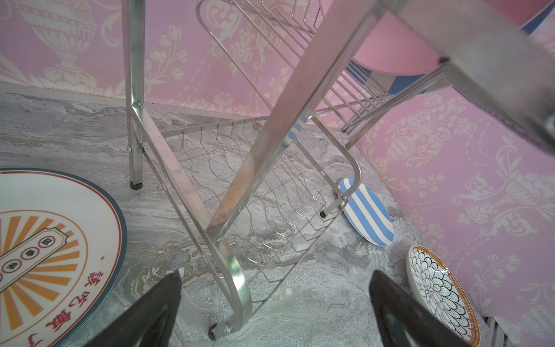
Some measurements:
1. Gust hitting the flat sunburst plate @ (x=44, y=255) on its outward-facing side: would it move right or left in the photo?
right
2. Would turning the camera left swing it away from or toward the flat sunburst plate @ (x=44, y=255)?
toward
